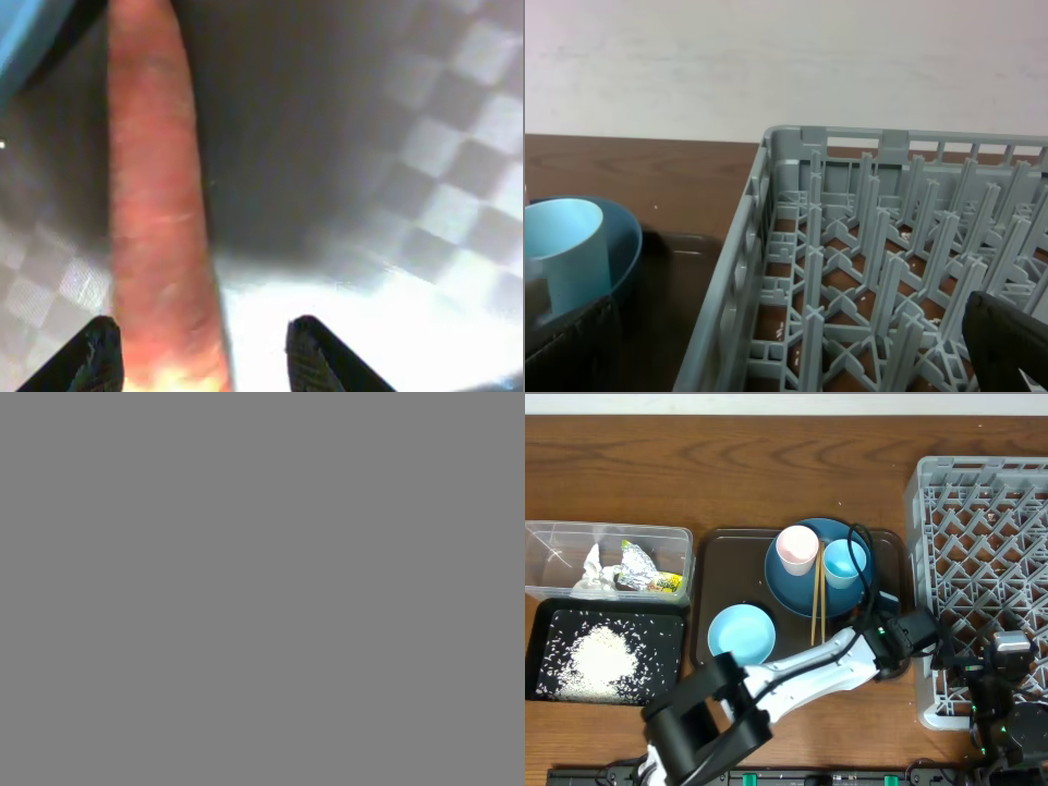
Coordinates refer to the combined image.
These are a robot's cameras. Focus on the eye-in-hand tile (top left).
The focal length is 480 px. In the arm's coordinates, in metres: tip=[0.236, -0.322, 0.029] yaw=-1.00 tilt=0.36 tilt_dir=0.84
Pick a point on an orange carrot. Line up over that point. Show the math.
Orange carrot: pixel (159, 172)
Spot straight below the gripper: (198, 325)
Error right in the picture ≈ -0.009 m
Error up in the picture ≈ 0.033 m
Picture right, in the arm's axes = (cos(yaw), sin(yaw)) = (cos(-1.00), sin(-1.00)) = (0.540, -0.841)
Picture up, in the arm's axes = (-sin(yaw), cos(yaw)) = (0.841, 0.540)
Move = error right · picture right + error up · picture up = -0.009 · (0.540, -0.841) + 0.033 · (0.841, 0.540) = (0.023, 0.025) m
Goal = tip + move = (0.236, -0.322) + (0.023, 0.025) = (0.259, -0.297) m
Distance to move = √(0.023² + 0.025²) = 0.034 m
Lined up already (within 0.02 m)? 0.034 ≥ 0.02, so no
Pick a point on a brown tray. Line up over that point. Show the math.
Brown tray: pixel (416, 128)
Spot straight below the gripper: (198, 325)
Error right in the picture ≈ 0.052 m
Error up in the picture ≈ 0.042 m
Picture right, in the arm's axes = (cos(yaw), sin(yaw)) = (cos(-1.00), sin(-1.00)) = (0.540, -0.841)
Picture up, in the arm's axes = (-sin(yaw), cos(yaw)) = (0.841, 0.540)
Move = error right · picture right + error up · picture up = 0.052 · (0.540, -0.841) + 0.042 · (0.841, 0.540) = (0.063, -0.021) m
Goal = tip + move = (0.236, -0.322) + (0.063, -0.021) = (0.299, -0.343) m
Distance to move = √(0.063² + (-0.021)²) = 0.066 m
Lined up already (within 0.02 m)? 0.066 ≥ 0.02, so no
